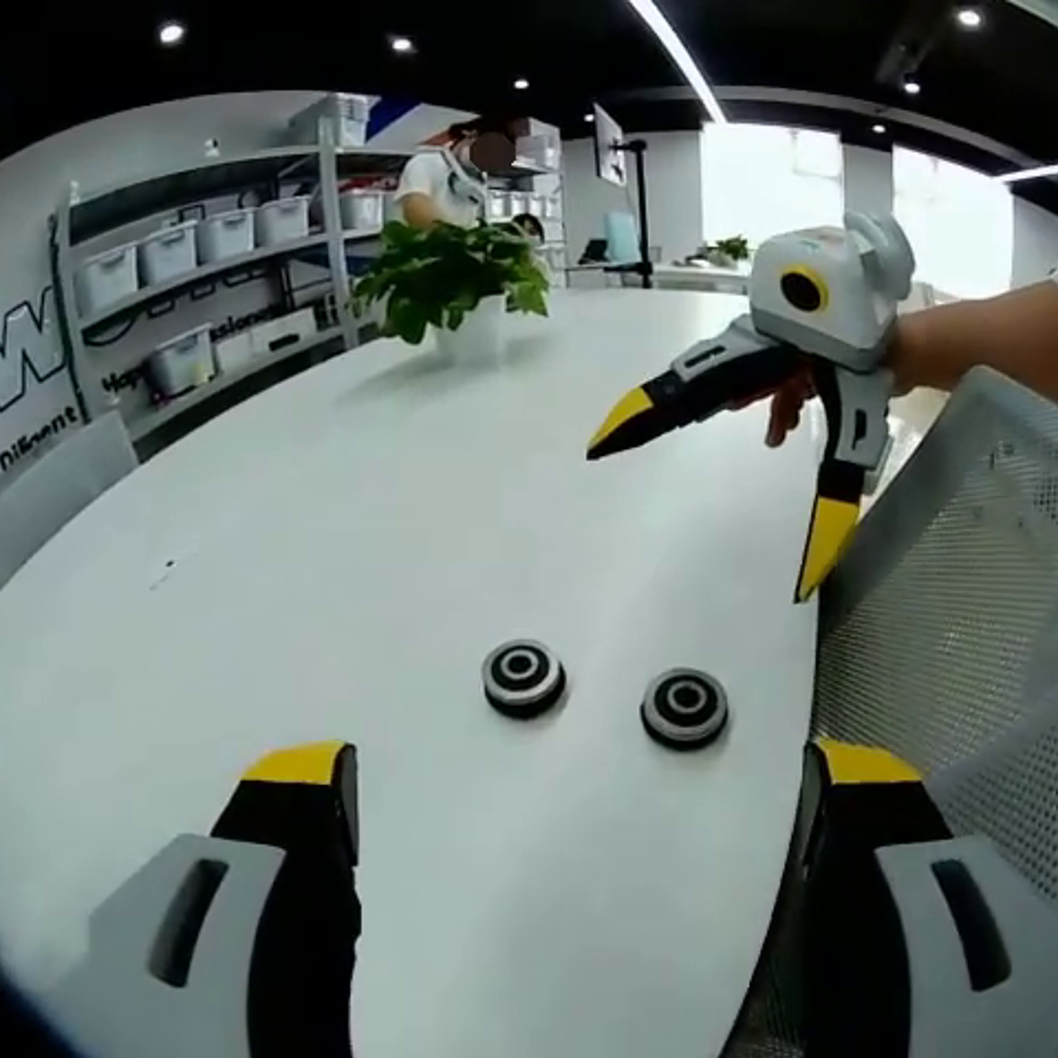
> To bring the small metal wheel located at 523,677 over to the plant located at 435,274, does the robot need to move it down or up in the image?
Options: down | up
up
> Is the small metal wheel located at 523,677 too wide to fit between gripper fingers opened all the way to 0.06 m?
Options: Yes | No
No
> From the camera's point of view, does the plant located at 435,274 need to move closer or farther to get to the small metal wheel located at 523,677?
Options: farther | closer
closer
